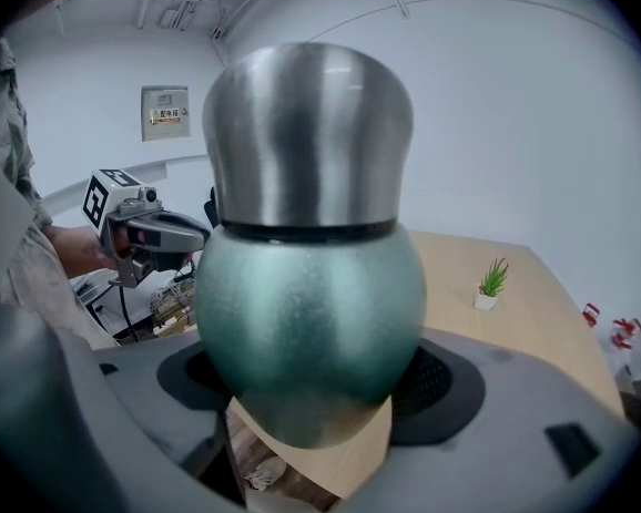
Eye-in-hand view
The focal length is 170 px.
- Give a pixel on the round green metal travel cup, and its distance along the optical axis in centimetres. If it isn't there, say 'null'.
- x=313, y=297, 4.9 cm
